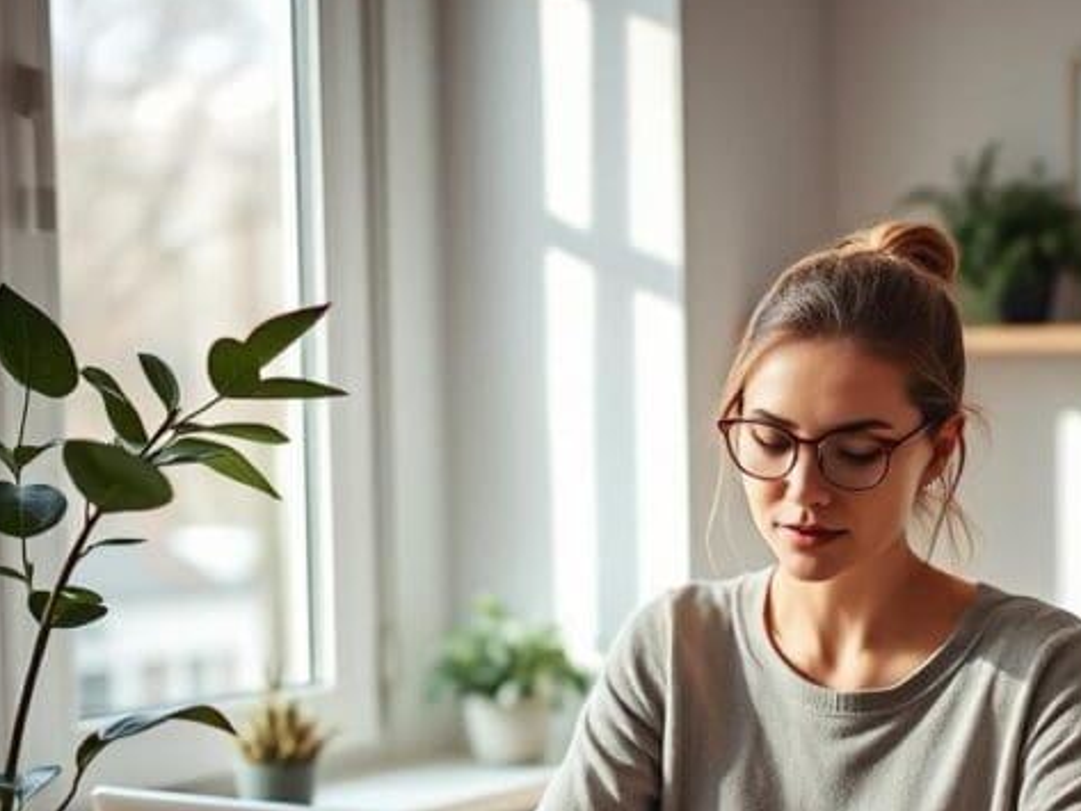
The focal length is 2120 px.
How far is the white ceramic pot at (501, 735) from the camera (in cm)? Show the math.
Edge pixels: (462, 723), (553, 723)
Physical size ≈ 12.8 cm
Apparent size = 553 − 462 = 91 px
Depth = focal length × physical size ÷ apparent size = 2120 × 12.8 ÷ 91 = 298.2 cm
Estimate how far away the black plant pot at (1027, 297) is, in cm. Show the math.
Edge pixels: (998, 298), (1055, 298)
Physical size ≈ 8.6 cm
Apparent size = 1055 − 998 = 57 px
Depth = focal length × physical size ÷ apparent size = 2120 × 8.6 ÷ 57 = 319.9 cm
